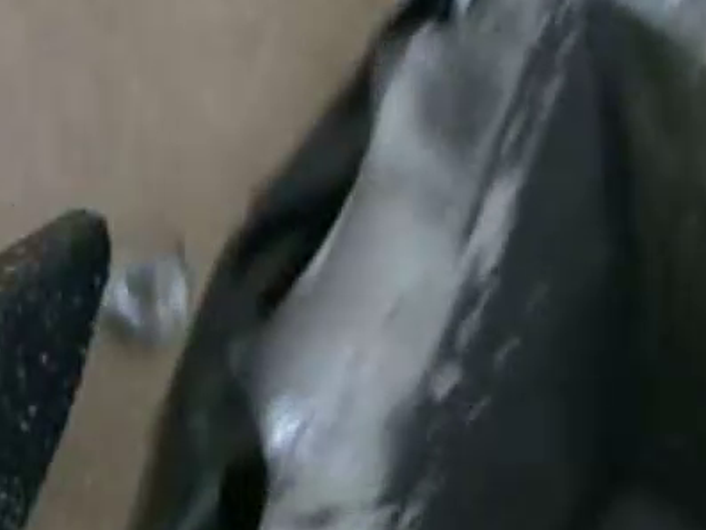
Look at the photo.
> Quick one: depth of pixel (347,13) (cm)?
Somewhere near 66.5 cm.
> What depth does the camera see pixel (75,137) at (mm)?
Roughly 585 mm.
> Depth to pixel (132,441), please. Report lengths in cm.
It's 50.7 cm away.
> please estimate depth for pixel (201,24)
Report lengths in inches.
Somewhere near 25.2 in.
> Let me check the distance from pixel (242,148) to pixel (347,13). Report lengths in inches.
Roughly 5.1 in.
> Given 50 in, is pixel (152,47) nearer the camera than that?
yes
